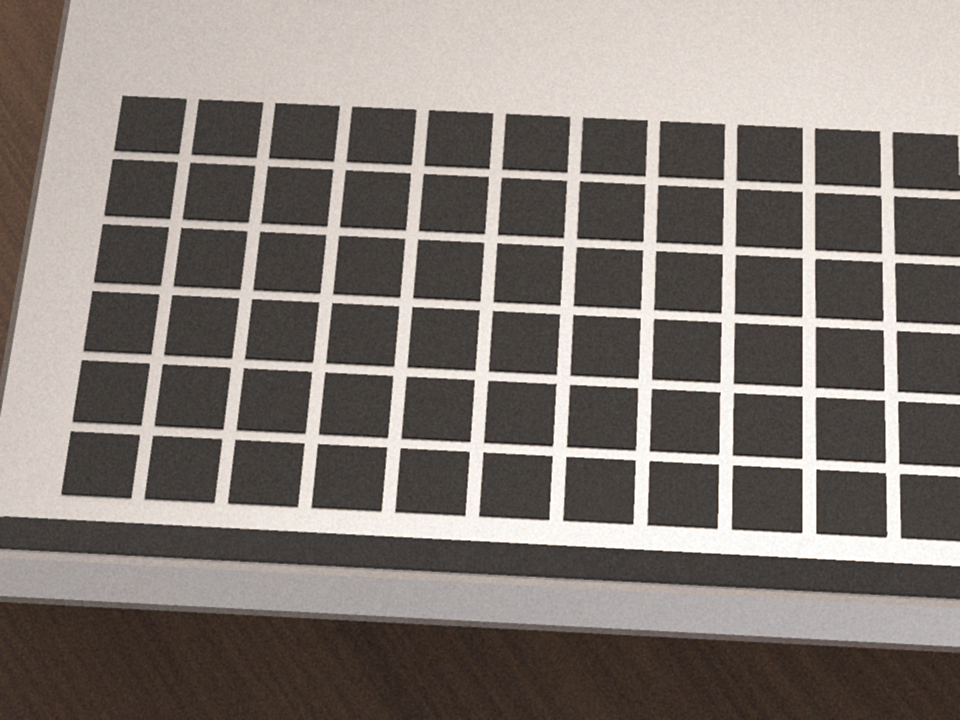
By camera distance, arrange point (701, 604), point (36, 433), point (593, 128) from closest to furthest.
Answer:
1. point (701, 604)
2. point (36, 433)
3. point (593, 128)

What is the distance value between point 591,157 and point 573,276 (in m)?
0.03

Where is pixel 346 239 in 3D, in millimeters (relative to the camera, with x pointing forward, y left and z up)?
(657, 32, 29)

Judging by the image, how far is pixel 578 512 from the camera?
620mm

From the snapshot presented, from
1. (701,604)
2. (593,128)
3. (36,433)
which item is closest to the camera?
(701,604)

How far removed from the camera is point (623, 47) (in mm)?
687

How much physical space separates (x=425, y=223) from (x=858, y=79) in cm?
11.6

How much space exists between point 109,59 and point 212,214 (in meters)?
0.06

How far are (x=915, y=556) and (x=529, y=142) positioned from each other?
0.14 metres

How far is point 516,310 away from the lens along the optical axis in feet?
2.13

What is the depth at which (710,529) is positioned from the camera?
0.62m

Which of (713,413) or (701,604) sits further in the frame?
(713,413)

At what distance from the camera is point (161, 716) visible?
0.61 meters

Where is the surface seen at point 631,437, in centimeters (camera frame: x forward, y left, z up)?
(62.9, -3.5, -1.8)

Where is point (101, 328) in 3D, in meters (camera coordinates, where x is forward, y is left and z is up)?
(0.645, 0.089, 0.007)

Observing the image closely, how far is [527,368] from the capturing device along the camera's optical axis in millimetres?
639

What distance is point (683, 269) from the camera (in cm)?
65.2

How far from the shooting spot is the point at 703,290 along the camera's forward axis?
0.65 metres

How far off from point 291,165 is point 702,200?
0.329ft

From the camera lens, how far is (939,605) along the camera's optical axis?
431mm

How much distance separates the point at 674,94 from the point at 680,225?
39mm

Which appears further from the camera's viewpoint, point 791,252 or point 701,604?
point 791,252

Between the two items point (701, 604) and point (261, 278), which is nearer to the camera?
point (701, 604)
